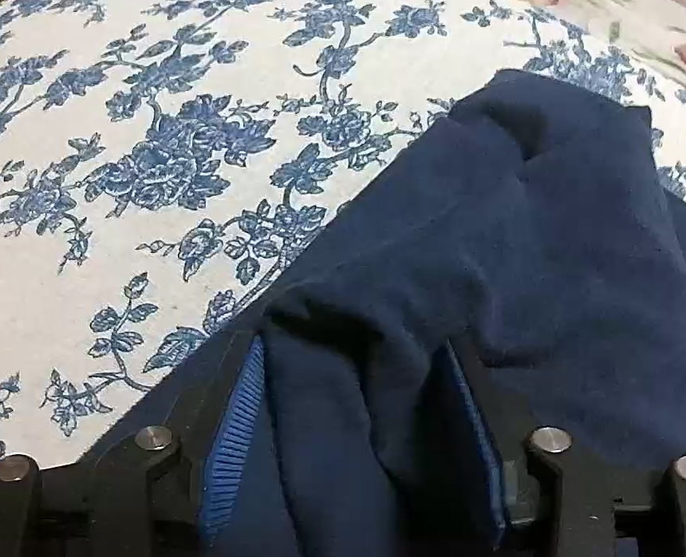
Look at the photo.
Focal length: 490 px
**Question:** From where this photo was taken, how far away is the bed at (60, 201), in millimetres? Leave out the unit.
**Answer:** 152

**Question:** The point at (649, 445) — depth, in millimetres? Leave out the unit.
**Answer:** 99

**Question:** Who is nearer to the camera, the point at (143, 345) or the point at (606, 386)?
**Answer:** point at (606, 386)

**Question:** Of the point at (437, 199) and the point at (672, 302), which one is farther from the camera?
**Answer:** point at (437, 199)

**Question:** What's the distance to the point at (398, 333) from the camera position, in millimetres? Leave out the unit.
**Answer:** 116

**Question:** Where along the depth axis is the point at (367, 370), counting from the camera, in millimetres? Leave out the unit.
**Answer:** 117

